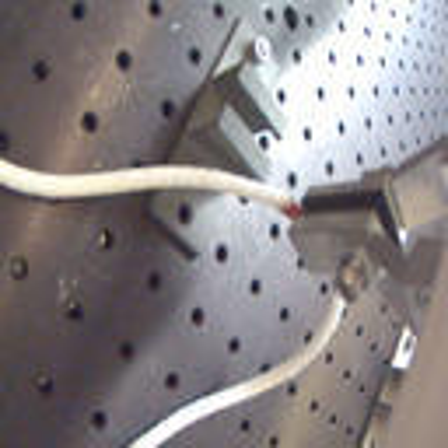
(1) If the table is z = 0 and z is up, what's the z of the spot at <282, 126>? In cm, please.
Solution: Roughly 2.7 centimeters
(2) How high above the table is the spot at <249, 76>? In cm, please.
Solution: Roughly 2.8 centimeters
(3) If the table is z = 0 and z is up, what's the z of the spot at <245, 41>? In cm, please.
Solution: Roughly 0.0 centimeters
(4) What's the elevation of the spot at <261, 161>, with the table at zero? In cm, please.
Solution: Roughly 2.8 centimeters
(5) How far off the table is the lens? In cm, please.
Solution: Roughly 13.7 centimeters
